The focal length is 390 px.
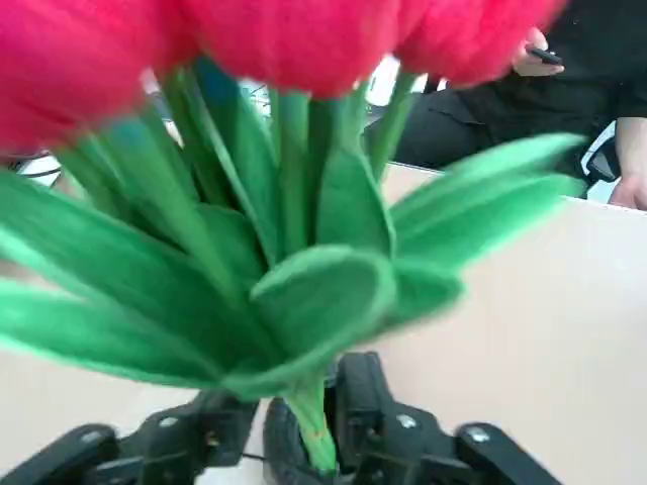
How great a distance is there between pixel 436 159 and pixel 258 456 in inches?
35.07

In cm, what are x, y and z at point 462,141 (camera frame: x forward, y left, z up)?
(105.3, -36.7, 28.3)

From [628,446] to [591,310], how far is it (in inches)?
7.00

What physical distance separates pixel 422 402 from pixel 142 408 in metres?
0.310

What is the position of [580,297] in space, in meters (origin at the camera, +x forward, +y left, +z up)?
(0.573, -0.376, -0.075)

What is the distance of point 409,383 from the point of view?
0.467m

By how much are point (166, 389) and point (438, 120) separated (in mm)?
953

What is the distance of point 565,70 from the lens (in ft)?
2.907

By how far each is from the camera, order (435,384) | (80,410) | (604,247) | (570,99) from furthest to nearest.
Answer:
(570,99) > (604,247) > (435,384) > (80,410)

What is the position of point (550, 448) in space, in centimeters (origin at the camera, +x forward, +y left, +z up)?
(44.6, -25.8, -23.2)

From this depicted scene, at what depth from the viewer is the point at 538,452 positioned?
44.2 centimetres

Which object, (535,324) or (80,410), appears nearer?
(80,410)

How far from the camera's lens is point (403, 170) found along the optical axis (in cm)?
67.4

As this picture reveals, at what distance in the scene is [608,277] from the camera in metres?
0.601

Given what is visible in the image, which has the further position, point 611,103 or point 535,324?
point 611,103

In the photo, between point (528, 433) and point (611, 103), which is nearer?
point (528, 433)

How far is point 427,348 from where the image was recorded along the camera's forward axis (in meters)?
0.495

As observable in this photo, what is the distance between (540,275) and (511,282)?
54 mm

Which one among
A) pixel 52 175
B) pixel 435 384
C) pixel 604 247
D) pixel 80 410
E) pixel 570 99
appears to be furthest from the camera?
pixel 570 99

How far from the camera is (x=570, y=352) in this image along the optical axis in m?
0.520

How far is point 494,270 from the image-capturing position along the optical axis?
578 millimetres

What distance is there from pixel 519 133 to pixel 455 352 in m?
0.739

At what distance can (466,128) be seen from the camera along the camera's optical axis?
1057 millimetres
